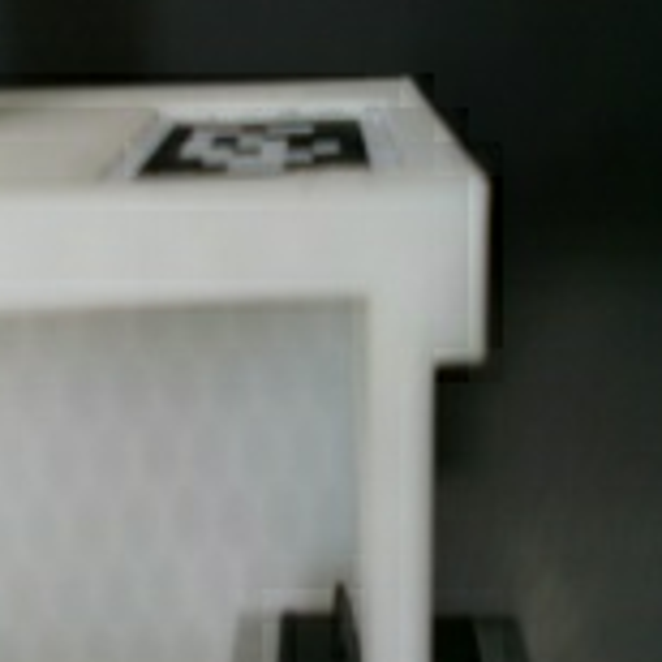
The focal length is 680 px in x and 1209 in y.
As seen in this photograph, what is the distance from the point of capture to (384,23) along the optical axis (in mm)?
106

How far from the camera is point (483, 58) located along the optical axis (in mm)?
105

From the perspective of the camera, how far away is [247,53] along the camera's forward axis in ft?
0.35

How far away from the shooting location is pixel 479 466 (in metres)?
0.12

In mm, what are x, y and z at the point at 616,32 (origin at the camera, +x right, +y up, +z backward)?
(44, 26, -103)

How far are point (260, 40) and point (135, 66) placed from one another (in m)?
0.02

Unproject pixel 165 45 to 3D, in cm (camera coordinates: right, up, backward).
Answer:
(-2.7, 2.6, -10.9)

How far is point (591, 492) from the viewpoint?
0.382 feet

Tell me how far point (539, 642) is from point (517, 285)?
0.123 feet

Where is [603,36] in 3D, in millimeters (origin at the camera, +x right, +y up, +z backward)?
(42, 25, -103)

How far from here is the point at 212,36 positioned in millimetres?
108

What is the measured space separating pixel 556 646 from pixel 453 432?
0.097ft

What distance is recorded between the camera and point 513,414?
0.12 m

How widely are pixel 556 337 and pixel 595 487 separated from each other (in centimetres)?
1.7

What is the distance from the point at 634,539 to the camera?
117 mm

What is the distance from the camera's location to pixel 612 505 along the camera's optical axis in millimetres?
116

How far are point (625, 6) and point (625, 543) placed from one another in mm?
51

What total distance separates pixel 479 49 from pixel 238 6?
0.04 metres
